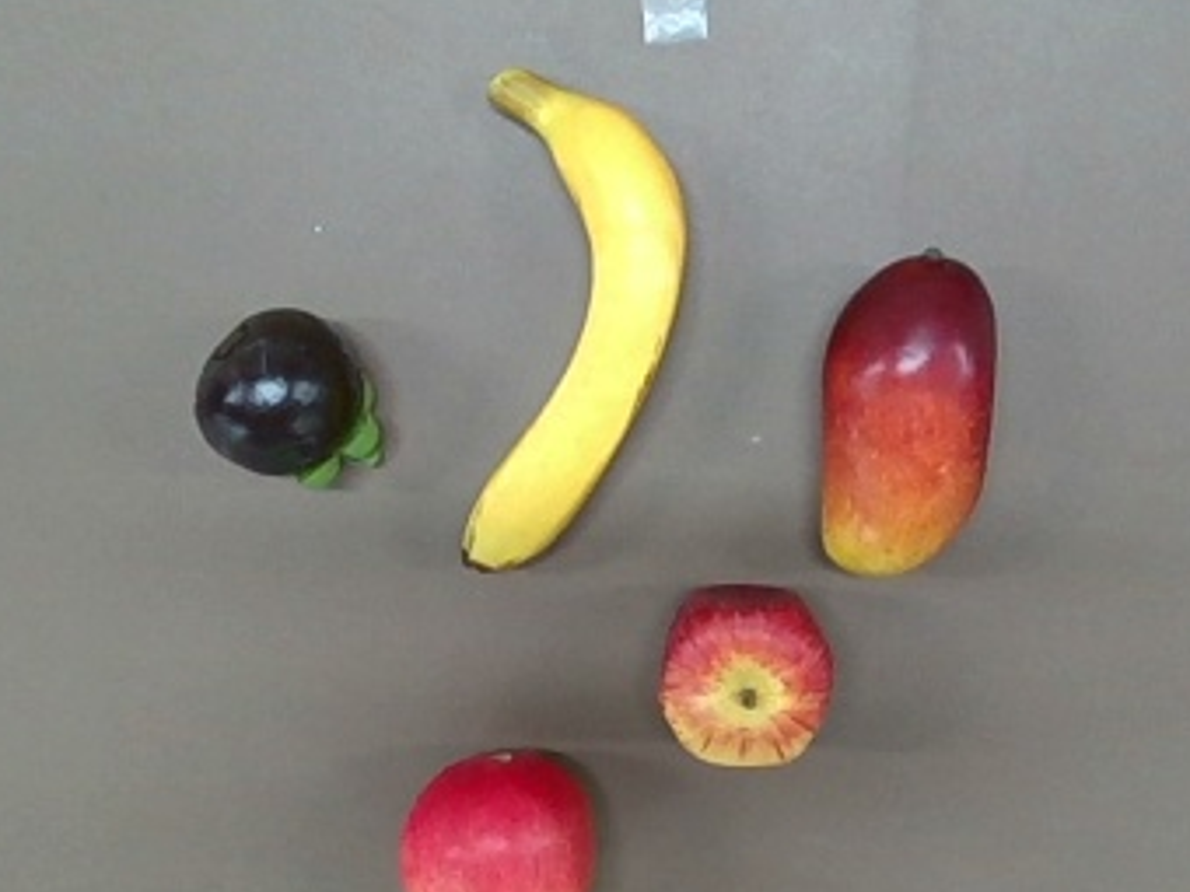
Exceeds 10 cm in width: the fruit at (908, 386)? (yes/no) no
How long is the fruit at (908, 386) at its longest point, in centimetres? 11.4 cm
